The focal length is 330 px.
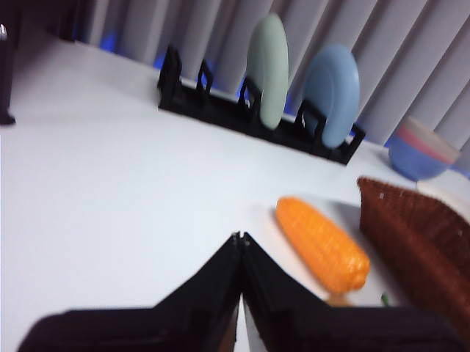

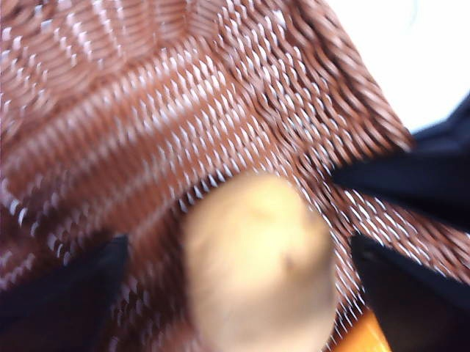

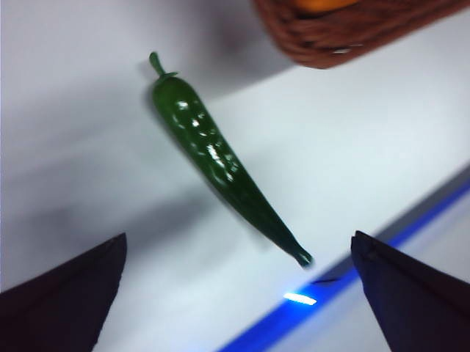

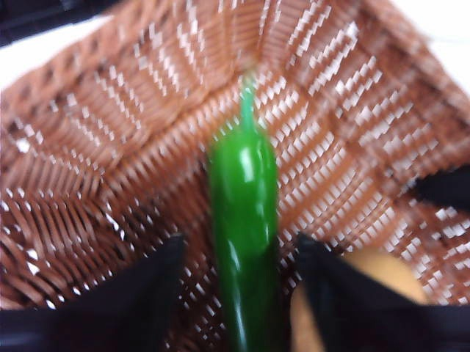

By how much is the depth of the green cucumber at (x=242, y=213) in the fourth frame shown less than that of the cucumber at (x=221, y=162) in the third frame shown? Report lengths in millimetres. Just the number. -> 35
